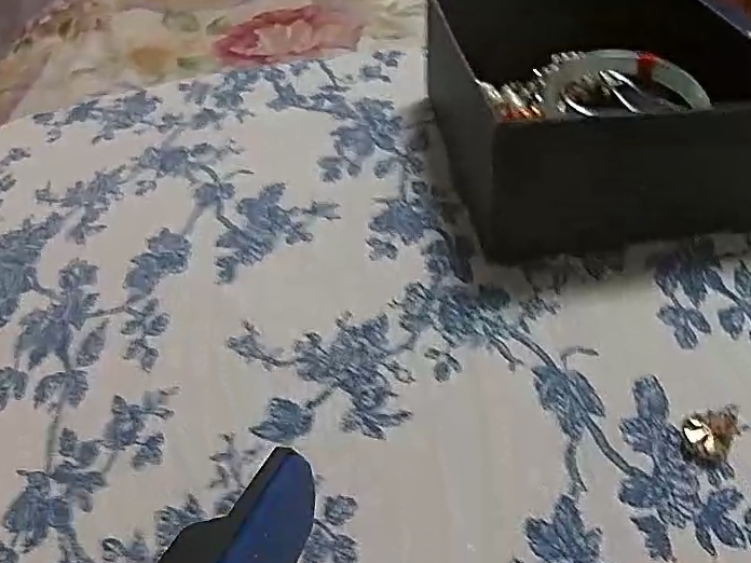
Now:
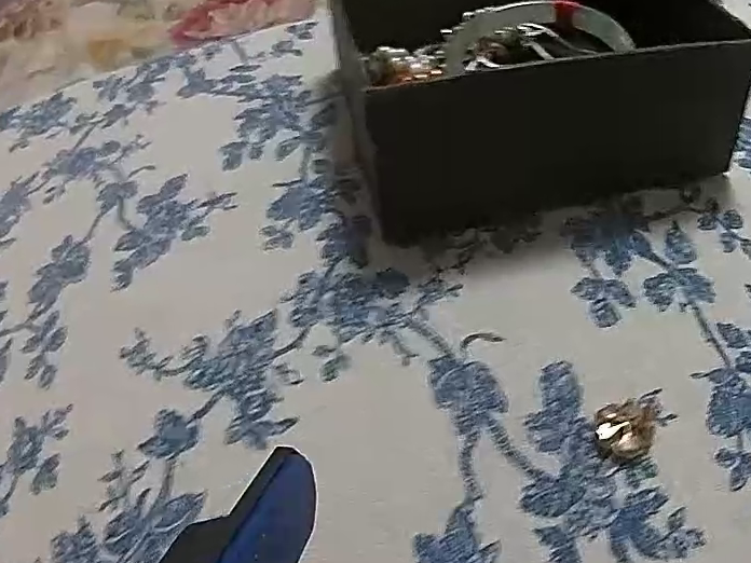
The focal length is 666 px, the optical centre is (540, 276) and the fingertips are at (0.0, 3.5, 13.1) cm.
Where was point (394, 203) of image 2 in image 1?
[504, 227]
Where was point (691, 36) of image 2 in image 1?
out of view
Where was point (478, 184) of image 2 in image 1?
[577, 216]
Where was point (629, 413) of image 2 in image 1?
[711, 423]
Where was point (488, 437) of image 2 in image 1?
[589, 437]
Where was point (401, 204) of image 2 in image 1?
[511, 228]
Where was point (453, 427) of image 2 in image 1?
[558, 427]
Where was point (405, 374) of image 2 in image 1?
[512, 379]
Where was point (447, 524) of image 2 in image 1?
[554, 511]
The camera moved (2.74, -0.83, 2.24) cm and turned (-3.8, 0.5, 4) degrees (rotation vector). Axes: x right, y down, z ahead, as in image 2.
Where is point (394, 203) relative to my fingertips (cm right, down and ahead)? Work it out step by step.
In image 1: (504, 227)
Lens distortion: small
With the camera's turn undone = (504, 227) rotated by (3.8, -0.5, -4) degrees = (493, 185)
Shift in x = 493 - 394 = 99 px
Pixels from centre = 493 - 540 = -47 px
Depth = (focal length × move right - pixels from centre × move ahead) / shift = (666 × 2.74 - (-47) × 2.24) / 99 = (1824.84 - (-105.28)) / 99 = 1930.12 / 99 = 19.5 cm
Right of the camera ≈ -4.4 cm
Down from the camera ≈ -2.2 cm
From the fingertips = (right, down, depth) - fingertips = (-4.4, -2.2, 19.5) - (0.0, 3.5, 13.1) = (-4.4, -5.7, 6.4) cm
Between the fingers? no
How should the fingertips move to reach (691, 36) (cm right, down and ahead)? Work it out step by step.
In image 1: out of view, so can't triangulate
Depth by eye ≈ 23.2 cm
Right of the camera ≈ 5.6 cm
Down from the camera ≈ -9.0 cm
From the fingertips = (right, down, depth) - fingertips = (5.6, -9.0, 23.2) - (0.0, 3.5, 13.1) = (5.6, -12.5, 10.1) cm
Between the fingers? no
